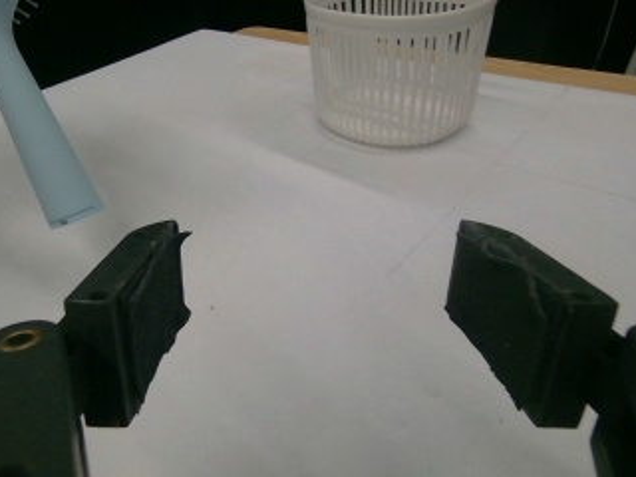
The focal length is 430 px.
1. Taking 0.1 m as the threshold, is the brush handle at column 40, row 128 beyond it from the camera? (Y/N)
Y
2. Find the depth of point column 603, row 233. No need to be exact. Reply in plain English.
I'd estimate 0.24 m.
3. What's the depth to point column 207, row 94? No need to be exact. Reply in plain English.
Around 0.44 m.
